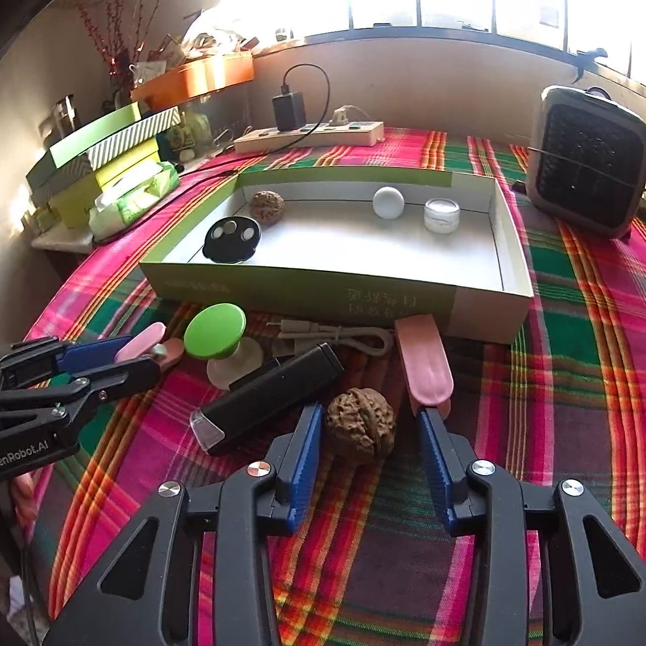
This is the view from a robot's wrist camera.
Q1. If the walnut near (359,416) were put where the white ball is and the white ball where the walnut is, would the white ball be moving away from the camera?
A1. no

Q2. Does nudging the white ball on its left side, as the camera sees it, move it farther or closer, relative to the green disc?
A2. farther

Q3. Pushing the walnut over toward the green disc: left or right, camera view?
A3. left

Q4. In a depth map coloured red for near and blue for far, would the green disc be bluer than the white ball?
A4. no

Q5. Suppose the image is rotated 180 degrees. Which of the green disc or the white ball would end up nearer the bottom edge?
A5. the white ball

